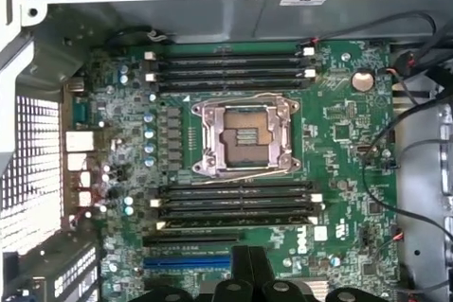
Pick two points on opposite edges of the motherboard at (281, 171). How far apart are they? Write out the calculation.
Actual size ≈ 28.5 cm
Edges: (89, 178), (395, 167)
Size in pixels = sqrt((395 - 89)^2 + (178 - 167)^2) = 306 px
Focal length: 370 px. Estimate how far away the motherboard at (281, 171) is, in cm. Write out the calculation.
Distance from the camera = focal length * actual size / size in pixels = 370 * 28.5 / 306 = 34.5 cm
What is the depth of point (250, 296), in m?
0.100
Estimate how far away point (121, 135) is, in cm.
35.8
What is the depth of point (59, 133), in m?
0.321
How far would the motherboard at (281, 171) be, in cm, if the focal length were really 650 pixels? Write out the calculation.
Distance from the camera = focal length * actual size / size in pixels = 650 * 28.5 / 306 = 60.5 cm
